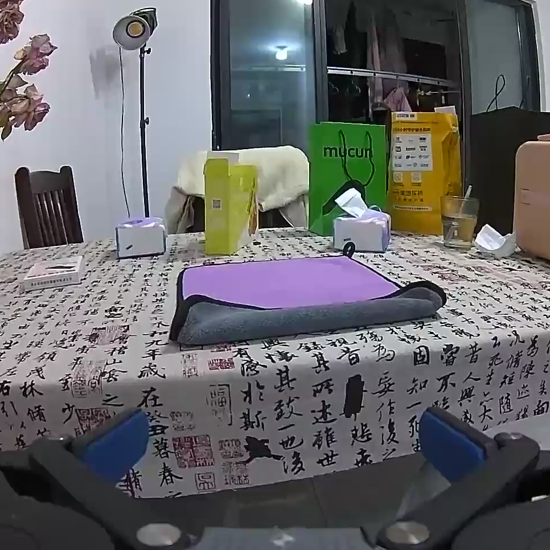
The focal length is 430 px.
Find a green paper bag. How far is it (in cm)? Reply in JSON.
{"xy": [348, 154], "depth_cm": 94.0}
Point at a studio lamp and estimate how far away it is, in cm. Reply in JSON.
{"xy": [133, 30], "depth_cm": 161.8}
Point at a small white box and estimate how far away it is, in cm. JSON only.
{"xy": [143, 235], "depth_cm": 79.5}
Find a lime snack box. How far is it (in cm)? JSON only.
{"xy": [231, 184], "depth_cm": 75.4}
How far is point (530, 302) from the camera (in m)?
0.501
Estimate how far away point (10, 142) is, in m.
0.954
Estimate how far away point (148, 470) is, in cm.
35.9
